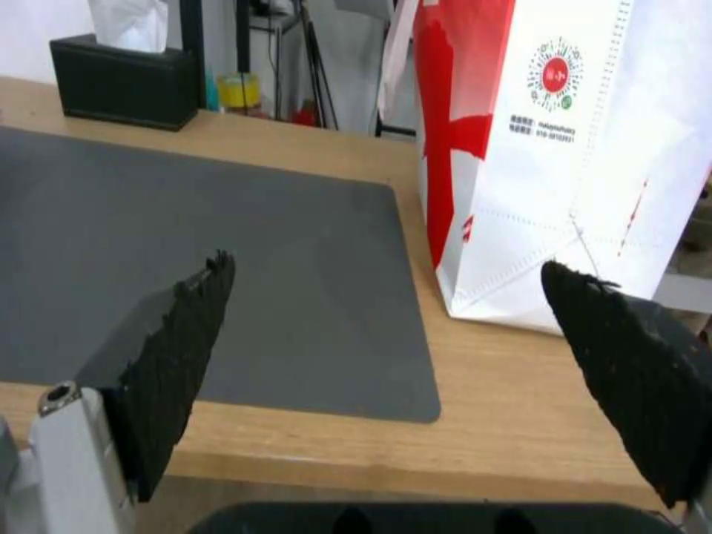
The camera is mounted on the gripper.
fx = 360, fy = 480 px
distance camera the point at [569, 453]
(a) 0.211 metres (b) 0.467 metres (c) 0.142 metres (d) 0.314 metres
(d) 0.314 metres
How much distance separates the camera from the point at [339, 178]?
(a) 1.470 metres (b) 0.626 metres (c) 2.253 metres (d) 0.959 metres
(b) 0.626 metres
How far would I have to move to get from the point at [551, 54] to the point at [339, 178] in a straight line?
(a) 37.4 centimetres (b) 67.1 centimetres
(a) 37.4 centimetres
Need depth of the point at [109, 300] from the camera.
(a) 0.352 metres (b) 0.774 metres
(a) 0.352 metres
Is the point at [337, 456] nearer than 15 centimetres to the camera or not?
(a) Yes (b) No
(b) No
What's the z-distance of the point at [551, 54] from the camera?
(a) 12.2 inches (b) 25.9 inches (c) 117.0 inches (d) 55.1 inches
(a) 12.2 inches
